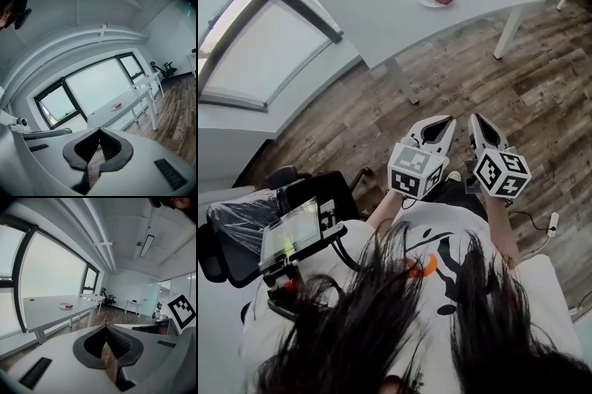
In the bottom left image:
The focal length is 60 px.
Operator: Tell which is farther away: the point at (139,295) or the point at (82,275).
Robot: The point at (139,295).
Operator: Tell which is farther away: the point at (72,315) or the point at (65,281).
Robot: The point at (65,281).
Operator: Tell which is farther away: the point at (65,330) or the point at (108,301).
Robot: The point at (108,301).
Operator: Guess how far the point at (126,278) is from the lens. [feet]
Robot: 8.5 ft.
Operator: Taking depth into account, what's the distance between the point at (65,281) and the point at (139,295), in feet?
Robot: 10.2 ft.
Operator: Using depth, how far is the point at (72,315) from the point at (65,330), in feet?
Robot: 2.9 ft.
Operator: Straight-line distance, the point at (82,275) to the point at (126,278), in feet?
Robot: 7.2 ft.
